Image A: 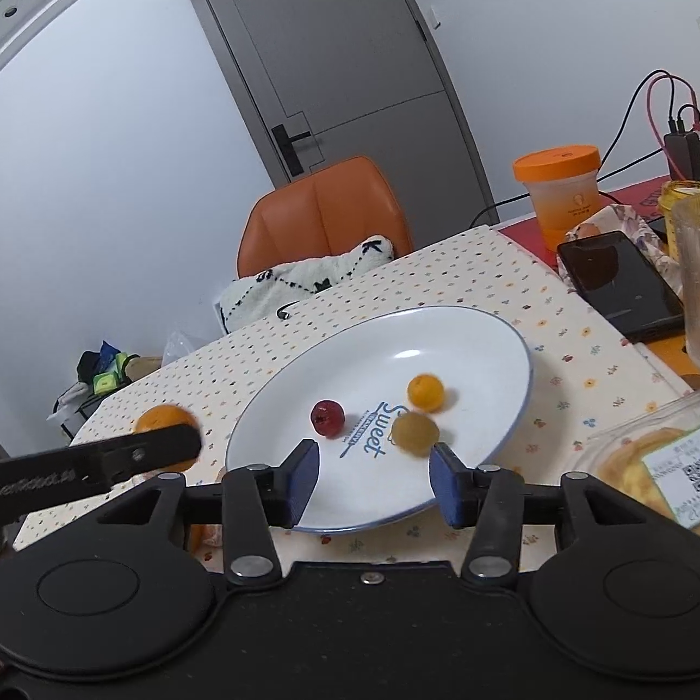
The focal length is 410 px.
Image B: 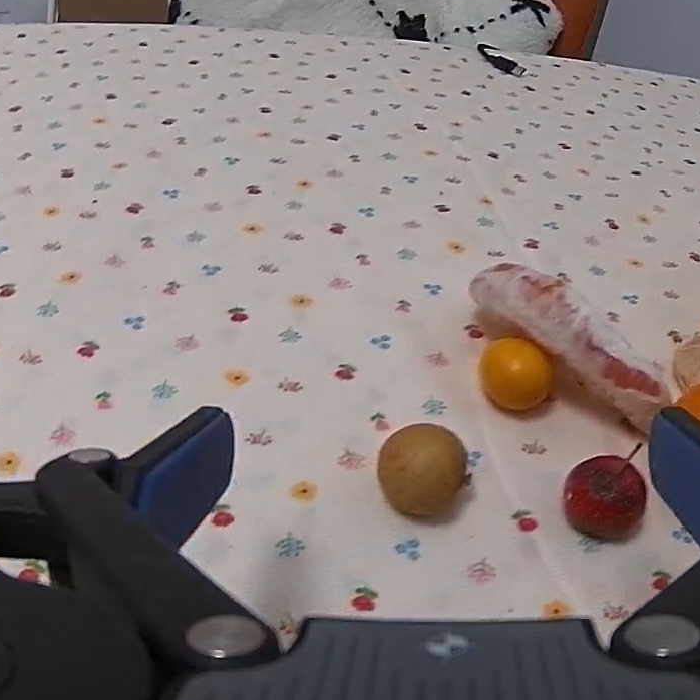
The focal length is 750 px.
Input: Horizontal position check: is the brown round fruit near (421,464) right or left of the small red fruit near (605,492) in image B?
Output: left
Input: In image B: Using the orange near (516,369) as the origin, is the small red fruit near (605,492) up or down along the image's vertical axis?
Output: down
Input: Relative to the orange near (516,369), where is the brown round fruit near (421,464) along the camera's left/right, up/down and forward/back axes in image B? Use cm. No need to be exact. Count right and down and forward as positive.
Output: -3, 2, -4
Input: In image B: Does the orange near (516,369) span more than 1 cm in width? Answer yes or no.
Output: yes
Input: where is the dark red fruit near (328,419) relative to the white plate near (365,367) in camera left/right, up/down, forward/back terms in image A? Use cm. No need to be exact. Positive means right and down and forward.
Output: -2, 3, -5
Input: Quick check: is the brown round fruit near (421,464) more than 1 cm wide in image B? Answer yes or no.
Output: yes
